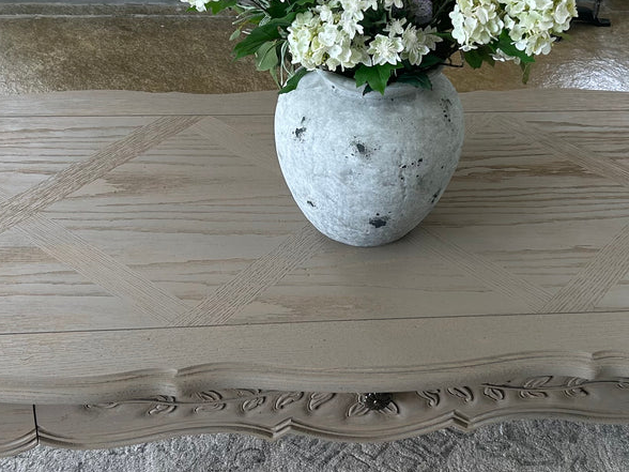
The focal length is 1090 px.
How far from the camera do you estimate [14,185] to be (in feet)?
5.52

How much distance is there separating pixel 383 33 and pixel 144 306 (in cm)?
48

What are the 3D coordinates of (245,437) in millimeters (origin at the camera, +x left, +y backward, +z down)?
(114, -1839, 333)

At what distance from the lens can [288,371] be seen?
140 cm

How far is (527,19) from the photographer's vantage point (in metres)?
1.28

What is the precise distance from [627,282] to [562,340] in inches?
6.6

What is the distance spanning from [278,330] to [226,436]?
1.63 feet

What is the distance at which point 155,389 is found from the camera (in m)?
1.39

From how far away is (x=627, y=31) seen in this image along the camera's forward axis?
314cm

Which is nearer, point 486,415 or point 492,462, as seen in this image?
point 486,415

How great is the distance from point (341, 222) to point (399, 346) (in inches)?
8.2

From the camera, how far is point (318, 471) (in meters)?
1.82

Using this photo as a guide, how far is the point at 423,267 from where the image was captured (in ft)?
5.13

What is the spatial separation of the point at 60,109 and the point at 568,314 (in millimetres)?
920

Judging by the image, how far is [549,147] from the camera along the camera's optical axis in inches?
71.9

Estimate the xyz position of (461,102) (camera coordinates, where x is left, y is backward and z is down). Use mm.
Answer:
(-236, -1738, -214)

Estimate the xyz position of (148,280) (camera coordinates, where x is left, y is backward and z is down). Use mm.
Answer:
(227, -1510, 61)

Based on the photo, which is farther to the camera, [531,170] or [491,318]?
[531,170]

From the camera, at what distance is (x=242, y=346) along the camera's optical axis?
4.66 ft

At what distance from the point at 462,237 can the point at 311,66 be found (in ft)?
1.35

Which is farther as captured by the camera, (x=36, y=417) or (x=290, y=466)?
(x=290, y=466)
